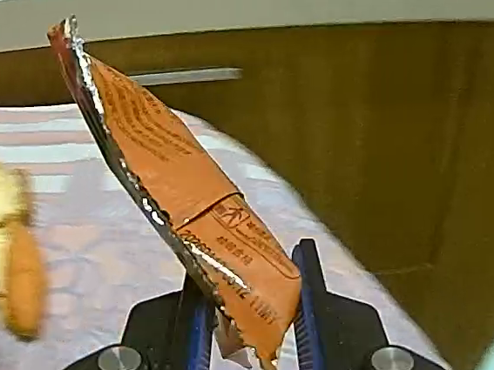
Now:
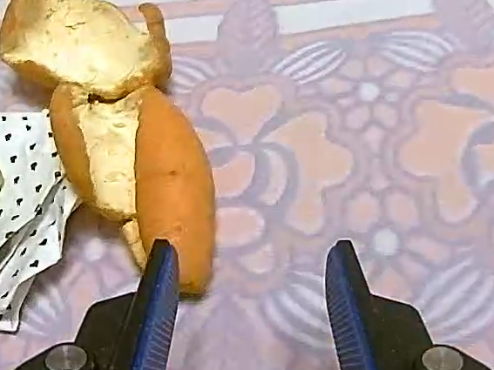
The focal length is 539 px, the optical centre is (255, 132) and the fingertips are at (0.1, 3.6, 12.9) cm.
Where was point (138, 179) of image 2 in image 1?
[9, 274]
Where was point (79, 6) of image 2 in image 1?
out of view
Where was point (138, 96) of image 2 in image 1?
[12, 226]
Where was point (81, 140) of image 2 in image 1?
out of view
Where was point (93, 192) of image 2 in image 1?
out of view
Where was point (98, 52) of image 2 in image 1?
out of view
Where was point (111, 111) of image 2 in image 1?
out of view
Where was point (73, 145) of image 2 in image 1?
out of view
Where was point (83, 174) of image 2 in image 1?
out of view
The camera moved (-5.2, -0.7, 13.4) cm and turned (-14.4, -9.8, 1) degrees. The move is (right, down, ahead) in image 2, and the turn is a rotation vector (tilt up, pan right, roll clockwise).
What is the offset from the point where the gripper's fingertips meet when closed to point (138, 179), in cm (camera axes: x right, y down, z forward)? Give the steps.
Match in image 1: (9, 274)
Lens distortion: too large to triangulate
Depth by eye ≈ 16.9 cm
Right of the camera = (x − centre x) × depth / focal length = (138 − 255) × 16.9 / 539 = -3.7 cm
Down from the camera = (y − centre y) × depth / focal length = (179 − 132) × 16.9 / 539 = 1.5 cm
From the fingertips = (right, down, depth) − fingertips = (-3.7, 1.5, 16.9) − (0.1, 3.6, 12.9) = (-3.8, -2.1, 4.0) cm
Would the fingertips close on that exact spot? no
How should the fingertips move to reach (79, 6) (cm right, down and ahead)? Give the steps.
Match in image 1: out of view, so can't triangulate
Depth by eye ≈ 24.9 cm
Right of the camera ≈ -8.6 cm
Down from the camera ≈ -6.2 cm
From the fingertips = (right, down, depth) − fingertips = (-8.6, -6.2, 24.9) − (0.1, 3.6, 12.9) = (-8.7, -9.8, 12.0) cm
Would the fingertips close on that exact spot? no
